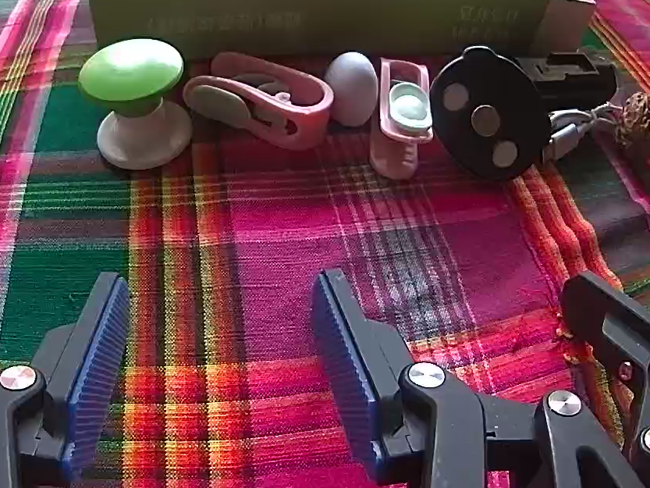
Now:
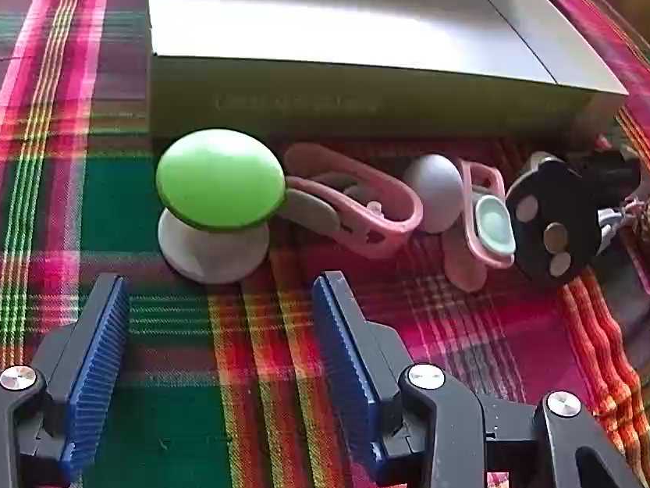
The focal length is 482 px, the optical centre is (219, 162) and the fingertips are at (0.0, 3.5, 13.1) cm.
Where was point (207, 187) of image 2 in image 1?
[110, 73]
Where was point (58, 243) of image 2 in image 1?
[18, 147]
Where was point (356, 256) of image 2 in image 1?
[274, 147]
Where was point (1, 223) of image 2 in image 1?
out of view
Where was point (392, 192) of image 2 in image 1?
[303, 83]
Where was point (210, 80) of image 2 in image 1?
[143, 7]
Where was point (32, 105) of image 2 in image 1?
[16, 55]
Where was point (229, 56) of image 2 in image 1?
out of view
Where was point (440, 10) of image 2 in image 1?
out of view
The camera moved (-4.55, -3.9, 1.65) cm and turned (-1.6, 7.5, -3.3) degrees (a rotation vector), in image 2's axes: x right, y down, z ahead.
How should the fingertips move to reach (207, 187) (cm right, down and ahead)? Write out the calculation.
In image 1: (110, 73)
Lens distortion: small
Corrected for the turn = (110, 73) rotated by (1.6, -7.5, 3.3) degrees = (46, 47)
Shift in x = 46 − 207 = -161 px
Pixels from centre = 46 − 219 = -173 px
Depth = (focal length × move right − pixels from centre × move ahead) / shift = (482 × (-4.55) − (-173) × 1.65) / (-161) = (-2193.1 − (-285.45)) / (-161) = -1907.65 / (-161) = 11.8 cm
Right of the camera = (x − centre x) × depth / focal length = (207 − 219) × 11.8 / 482 = -0.3 cm
Down from the camera = (y − centre y) × depth / focal length = (187 − 162) × 11.8 / 482 = 0.6 cm
From the fingertips = (right, down, depth) − fingertips = (-0.3, 0.6, 11.8) − (0.0, 3.5, 13.1) = (-0.3, -2.9, -1.3) cm
Is that point where the fingertips would close? no
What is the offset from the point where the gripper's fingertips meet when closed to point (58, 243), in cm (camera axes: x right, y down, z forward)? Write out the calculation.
In image 1: (18, 147)
Lens distortion: small
Corrected for the turn = (18, 147) rotated by (1.6, -7.5, 3.3) degrees = (-59, 118)
Shift in y = 118 − 243 = -125 px
Pixels from centre = 118 − 162 = -44 px
Depth = (focal length × move down − pixels from centre × move ahead) / shift = (482 × (-3.9) − (-44) × 1.65) / (-125) = (-1879.8 − (-72.6)) / (-125) = -1807.2 / (-125) = 14.5 cm
Right of the camera ≈ -5.1 cm
Down from the camera ≈ 2.5 cm
From the fingertips = (right, down, depth) − fingertips = (-5.1, 2.5, 14.5) − (0.0, 3.5, 13.1) = (-5.1, -1.0, 1.4) cm
Is that point where the fingertips would close? no
